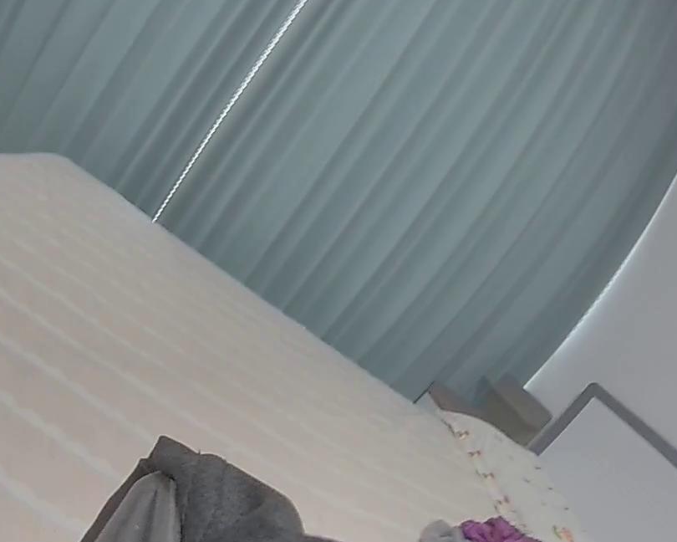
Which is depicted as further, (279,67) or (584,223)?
(584,223)

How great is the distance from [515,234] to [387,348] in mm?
667

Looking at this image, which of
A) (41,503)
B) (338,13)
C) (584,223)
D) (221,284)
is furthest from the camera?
(584,223)

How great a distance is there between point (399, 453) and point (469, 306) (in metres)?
0.94

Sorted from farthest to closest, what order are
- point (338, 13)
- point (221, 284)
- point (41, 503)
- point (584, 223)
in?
point (584, 223) → point (338, 13) → point (221, 284) → point (41, 503)

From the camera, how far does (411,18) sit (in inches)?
56.85

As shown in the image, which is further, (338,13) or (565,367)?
(565,367)

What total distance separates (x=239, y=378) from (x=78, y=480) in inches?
16.28

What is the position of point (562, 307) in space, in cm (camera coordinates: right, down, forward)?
(98.1, 15.5, 188.8)

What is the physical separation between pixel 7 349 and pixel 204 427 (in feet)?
0.88

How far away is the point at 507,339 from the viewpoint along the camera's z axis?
187.5 centimetres

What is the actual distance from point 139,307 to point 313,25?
118.4 centimetres

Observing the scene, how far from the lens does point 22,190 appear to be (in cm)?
69.4

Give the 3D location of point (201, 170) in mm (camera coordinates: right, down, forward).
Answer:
(-466, -356, 1436)

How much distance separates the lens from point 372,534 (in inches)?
23.68

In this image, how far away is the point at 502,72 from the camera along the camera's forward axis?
5.110ft

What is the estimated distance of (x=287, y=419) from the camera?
2.371ft

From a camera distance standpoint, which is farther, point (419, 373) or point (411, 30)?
point (419, 373)

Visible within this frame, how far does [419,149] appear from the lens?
157.1 centimetres

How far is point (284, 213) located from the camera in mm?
1536

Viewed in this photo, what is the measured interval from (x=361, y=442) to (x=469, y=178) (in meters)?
1.11

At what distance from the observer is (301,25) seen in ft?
4.52

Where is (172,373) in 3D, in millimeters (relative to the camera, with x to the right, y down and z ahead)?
(-230, 149, 578)
